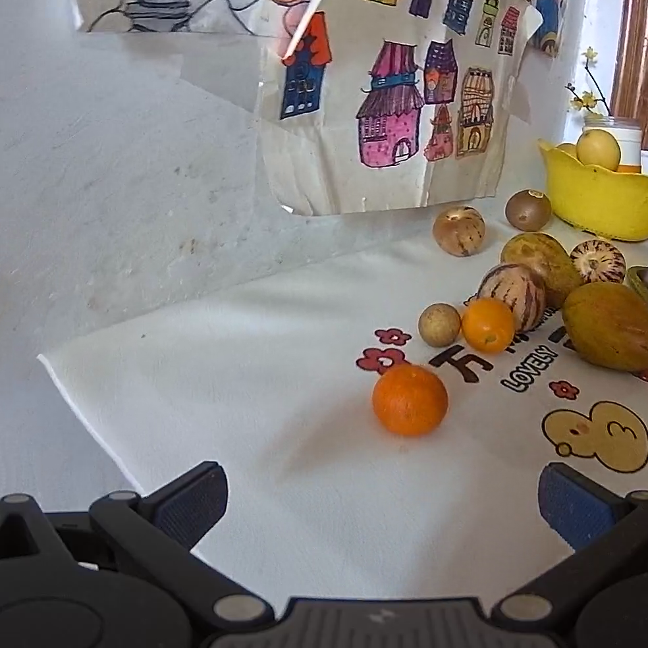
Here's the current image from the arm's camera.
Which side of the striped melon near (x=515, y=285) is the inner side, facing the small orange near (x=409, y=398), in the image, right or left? left
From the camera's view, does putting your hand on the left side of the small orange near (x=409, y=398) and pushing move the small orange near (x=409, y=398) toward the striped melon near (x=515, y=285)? yes
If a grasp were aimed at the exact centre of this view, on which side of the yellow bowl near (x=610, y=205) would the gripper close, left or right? left
